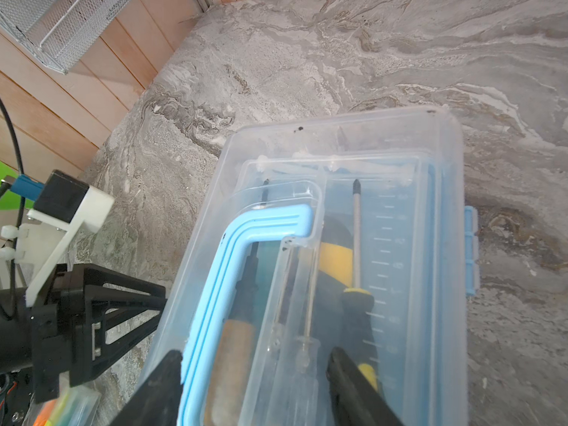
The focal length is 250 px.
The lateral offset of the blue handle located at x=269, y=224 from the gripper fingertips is 0.011 m right.
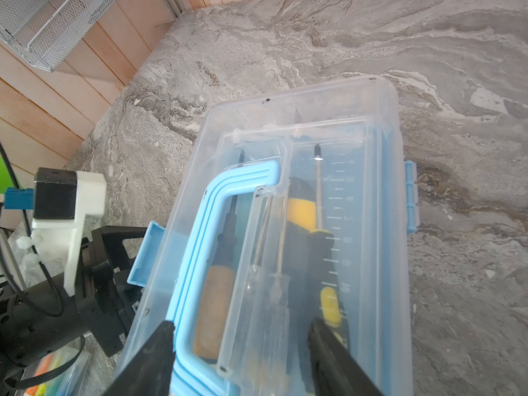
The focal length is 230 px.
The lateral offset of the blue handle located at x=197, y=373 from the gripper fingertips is 0.019 m left.
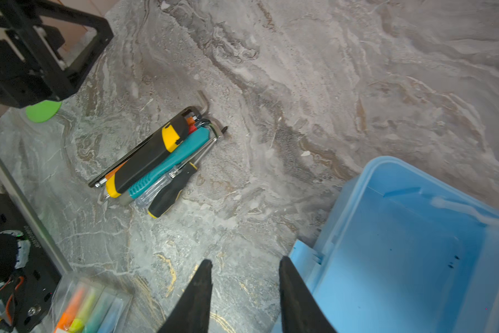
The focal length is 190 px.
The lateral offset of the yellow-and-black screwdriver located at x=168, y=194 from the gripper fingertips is 0.096 m left.
